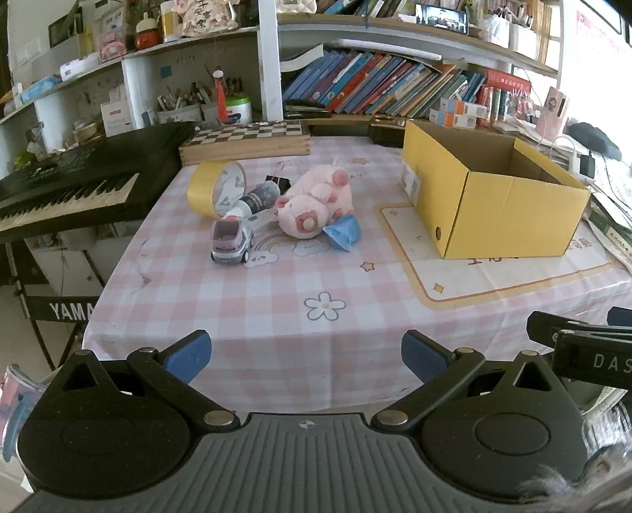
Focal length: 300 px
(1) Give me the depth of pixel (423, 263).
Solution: 33.3 cm or so.
